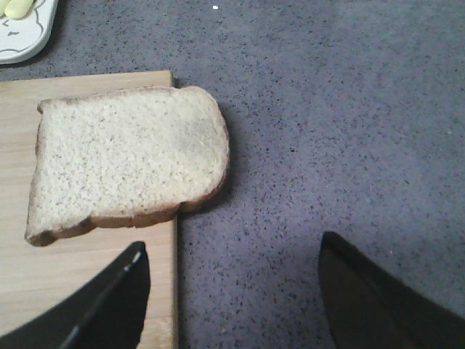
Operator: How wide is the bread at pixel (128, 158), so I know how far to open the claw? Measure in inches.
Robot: 5.5 inches.
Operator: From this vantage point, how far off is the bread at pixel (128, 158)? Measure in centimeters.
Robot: 25.9 centimeters.
